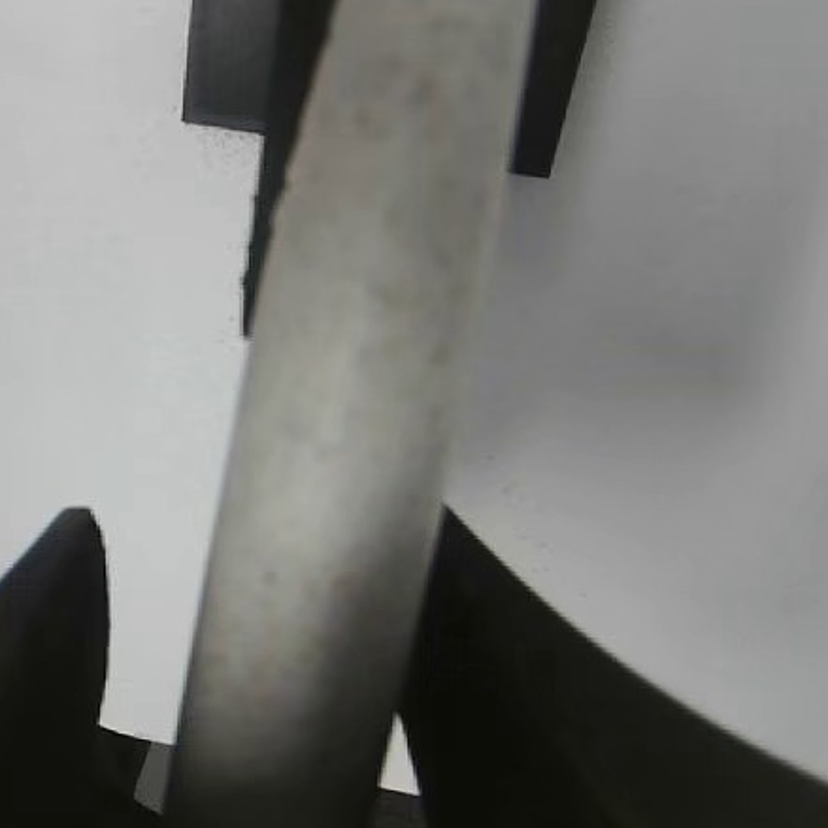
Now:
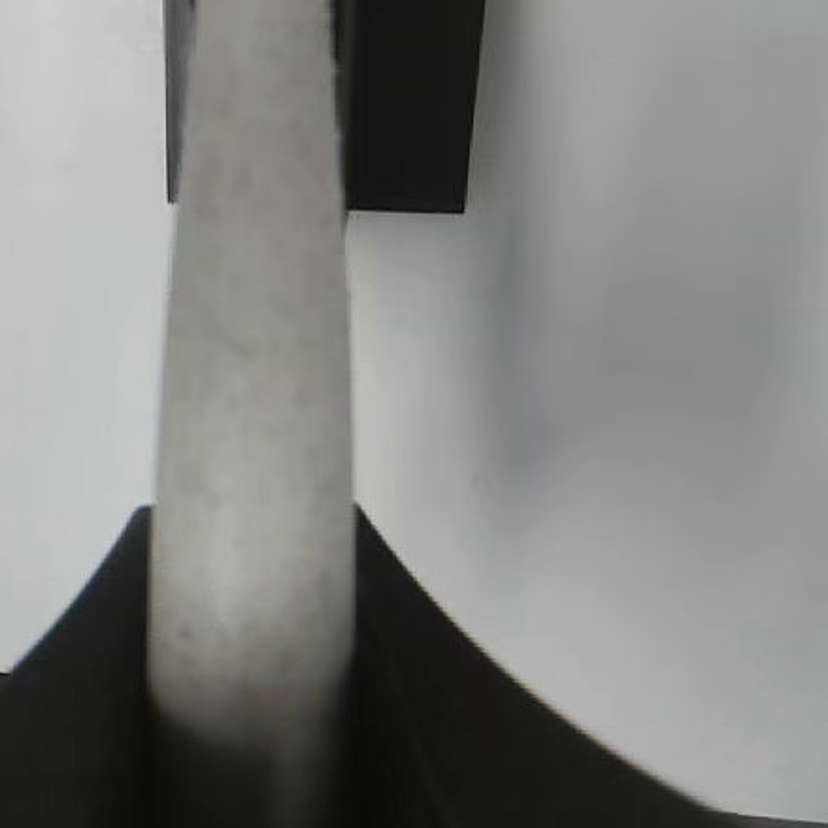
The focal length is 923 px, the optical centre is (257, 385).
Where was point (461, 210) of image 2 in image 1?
[545, 174]
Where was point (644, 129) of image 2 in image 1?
[785, 102]
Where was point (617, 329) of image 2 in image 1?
[703, 338]
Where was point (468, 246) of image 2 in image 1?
[543, 220]
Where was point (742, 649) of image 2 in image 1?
[769, 697]
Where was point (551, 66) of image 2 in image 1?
[686, 8]
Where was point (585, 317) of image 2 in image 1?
[668, 321]
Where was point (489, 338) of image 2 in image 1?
[549, 332]
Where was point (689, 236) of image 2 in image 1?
[812, 240]
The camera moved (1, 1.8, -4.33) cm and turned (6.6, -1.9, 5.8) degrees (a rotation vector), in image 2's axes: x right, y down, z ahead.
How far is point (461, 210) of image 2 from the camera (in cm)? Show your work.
Same point in image 1: (545, 174)
Lens distortion: small
Corrected for the turn = (545, 174) rotated by (-6.6, 1.9, -5.8) degrees = (555, 253)
Disparity in x = 555 - 461 = 94 px
Pixels from centre = 555 - 257 = 298 px
Depth = (focal length * move right - pixels from centre * move ahead) / disparity = (923 * 1 - 298 * (-4.33)) / 94 = (923 - (-1290.34)) / 94 = 2213.34 / 94 = 23.5 cm
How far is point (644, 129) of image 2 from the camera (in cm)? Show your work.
Same point in image 1: (785, 102)
Lens distortion: small
Corrected for the turn = (785, 102) rotated by (-6.6, 1.9, -5.8) degrees = (783, 158)
Disparity in x = 783 - 644 = 139 px
Pixels from centre = 783 - 257 = 526 px
Depth = (focal length * move right - pixels from centre * move ahead) / disparity = (923 * 1 - 526 * (-4.33)) / 139 = (923 - (-2277.58)) / 139 = 3200.58 / 139 = 23.0 cm
